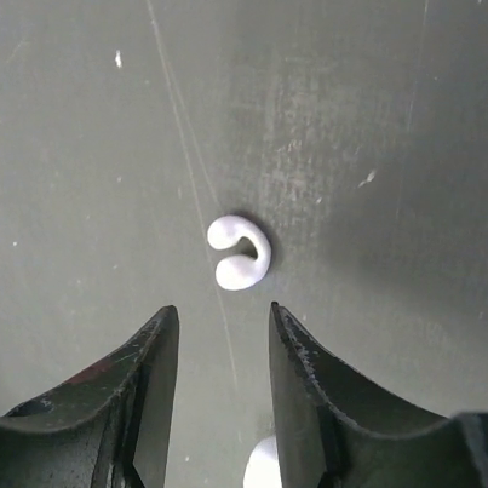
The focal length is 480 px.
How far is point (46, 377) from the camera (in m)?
0.344
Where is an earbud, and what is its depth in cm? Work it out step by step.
Location: (237, 271)
Opposite edges: (233, 215), (248, 287)
Size in pixels = sqrt((248 - 233)^2 + (287 - 215)^2) = 74 px
Real size: about 2.8 cm
Depth = focal length * real size / size in pixels = 480 * 2.8 / 74 = 18.2 cm
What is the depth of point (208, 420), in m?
0.242
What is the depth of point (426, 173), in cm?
13.6
